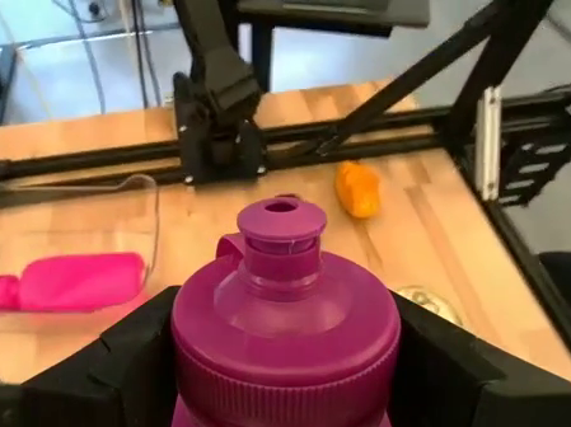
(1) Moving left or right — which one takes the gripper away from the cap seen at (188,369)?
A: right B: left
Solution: A
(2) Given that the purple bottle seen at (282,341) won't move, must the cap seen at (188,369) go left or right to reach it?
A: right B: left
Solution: A
